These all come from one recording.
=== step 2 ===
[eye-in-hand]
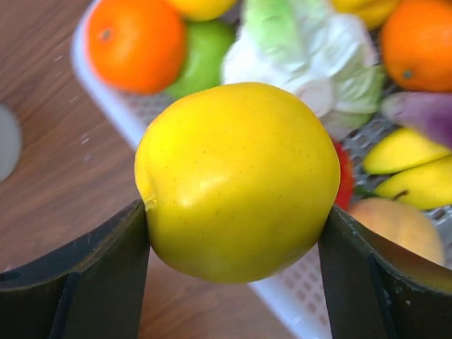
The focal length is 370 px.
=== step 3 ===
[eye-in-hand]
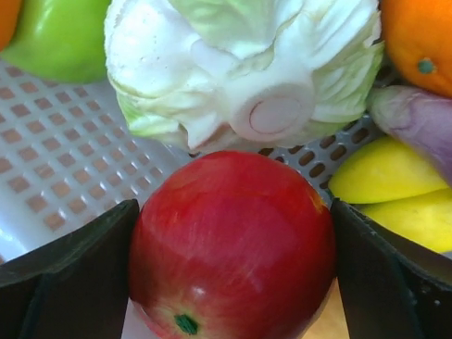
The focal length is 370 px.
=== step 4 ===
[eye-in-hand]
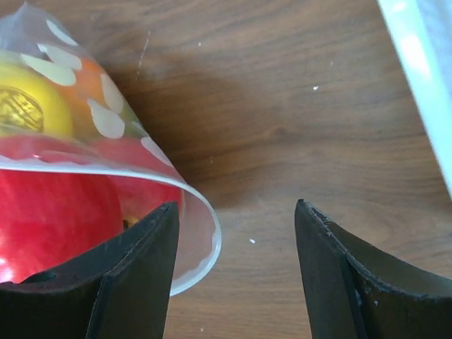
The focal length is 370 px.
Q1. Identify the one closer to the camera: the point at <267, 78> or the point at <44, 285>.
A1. point at <44, 285>

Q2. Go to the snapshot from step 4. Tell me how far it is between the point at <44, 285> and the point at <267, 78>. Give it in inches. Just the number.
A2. 9.8

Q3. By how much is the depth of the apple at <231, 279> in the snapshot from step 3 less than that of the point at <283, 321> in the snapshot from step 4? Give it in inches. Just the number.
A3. 8.6

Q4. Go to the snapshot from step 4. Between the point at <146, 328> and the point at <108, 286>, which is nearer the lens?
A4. point at <108, 286>

